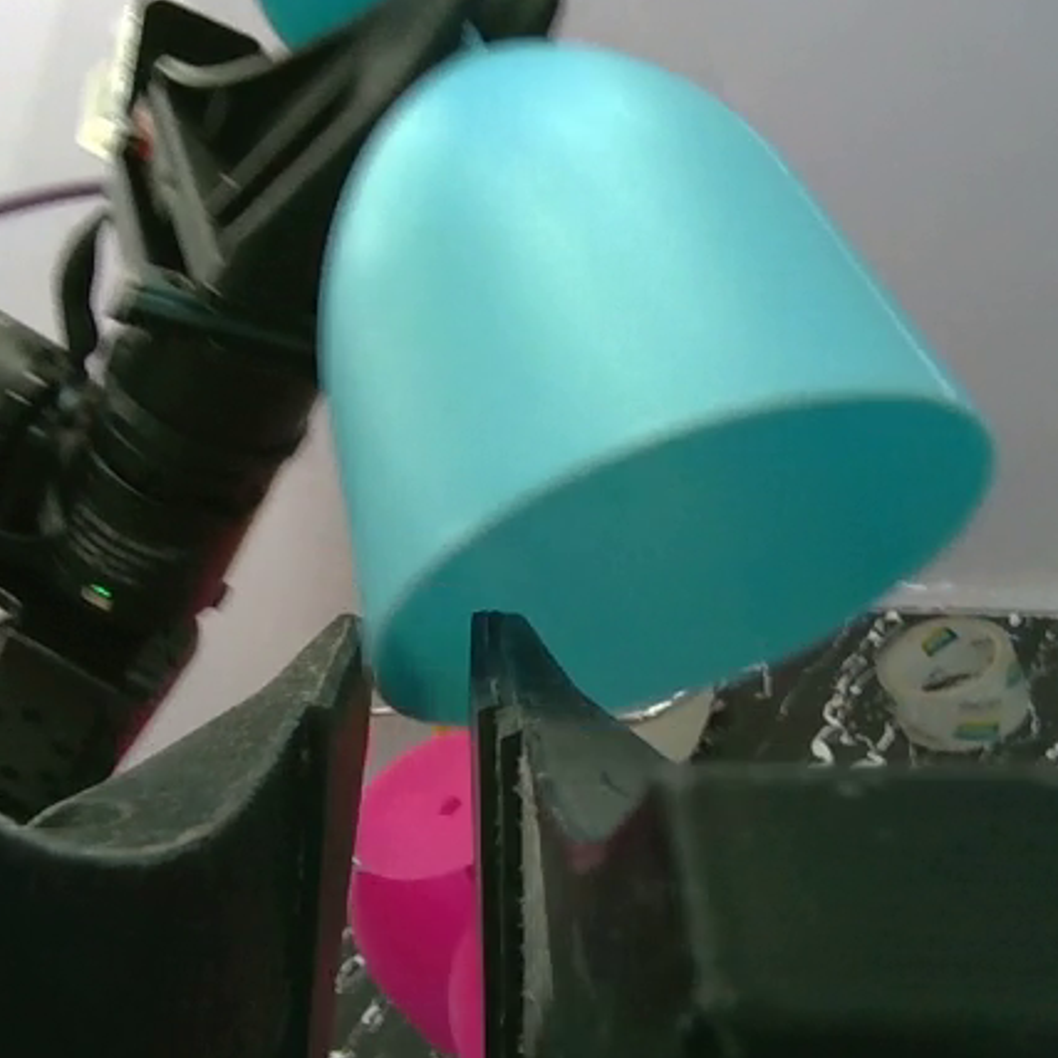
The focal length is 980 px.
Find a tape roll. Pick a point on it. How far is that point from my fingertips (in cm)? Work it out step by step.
Where the fingertips would meet: at (419, 627), depth ≈ 14.9 cm
Tape roll: at (952, 675), depth ≈ 74.6 cm
Forward = object depth − fingertip depth = 74.6 − 14.9 = 59.7 cm
Right of the fingertips ≈ 37.8 cm
Down from the fingertips ≈ 10.5 cm
Distance = √(forward² + right² + down²) = √(59.7² + 37.8² + 10.5²) = 71.4 cm
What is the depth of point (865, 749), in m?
0.739
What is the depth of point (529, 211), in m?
0.131
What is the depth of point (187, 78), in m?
0.240
